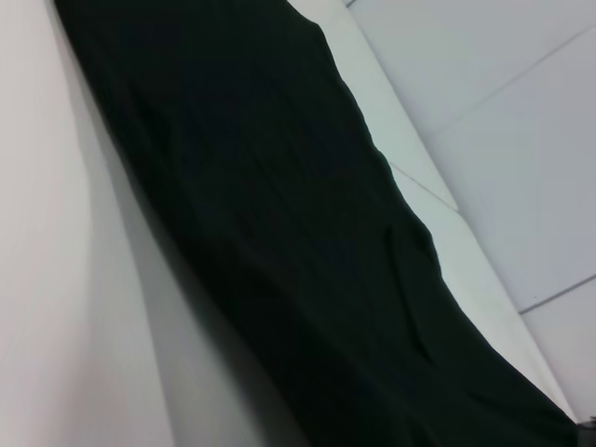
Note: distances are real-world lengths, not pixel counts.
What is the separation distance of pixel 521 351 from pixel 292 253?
563 mm

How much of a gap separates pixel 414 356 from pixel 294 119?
0.793 feet

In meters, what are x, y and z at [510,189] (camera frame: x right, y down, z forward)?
(0.390, -0.067, 1.017)

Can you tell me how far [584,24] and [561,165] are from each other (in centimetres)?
25.2

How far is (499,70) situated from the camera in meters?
1.073

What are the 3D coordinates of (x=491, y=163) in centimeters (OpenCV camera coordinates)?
(36.6, -11.7, 104.9)

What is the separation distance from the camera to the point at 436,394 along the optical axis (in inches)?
17.32

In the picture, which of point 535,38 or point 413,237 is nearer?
point 413,237

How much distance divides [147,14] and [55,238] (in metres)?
0.242

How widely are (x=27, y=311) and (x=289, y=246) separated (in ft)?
0.686

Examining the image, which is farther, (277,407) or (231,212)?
(231,212)

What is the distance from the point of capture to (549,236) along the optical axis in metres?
0.962

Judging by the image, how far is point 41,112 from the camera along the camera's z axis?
258 millimetres

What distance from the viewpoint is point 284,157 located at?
0.470 metres

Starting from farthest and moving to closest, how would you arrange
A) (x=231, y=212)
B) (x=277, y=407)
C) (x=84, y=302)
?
1. (x=231, y=212)
2. (x=277, y=407)
3. (x=84, y=302)

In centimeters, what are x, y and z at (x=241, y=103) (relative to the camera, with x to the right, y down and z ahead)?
(-4.0, -10.0, 45.9)

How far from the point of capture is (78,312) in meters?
0.211

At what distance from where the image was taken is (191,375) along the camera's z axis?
24.0 centimetres

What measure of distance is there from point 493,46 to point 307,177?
2.514 ft

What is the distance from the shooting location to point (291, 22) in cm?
71.3

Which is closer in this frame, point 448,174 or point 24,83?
point 24,83

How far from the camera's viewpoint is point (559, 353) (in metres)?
0.915

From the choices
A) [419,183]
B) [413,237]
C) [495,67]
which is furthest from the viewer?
[495,67]
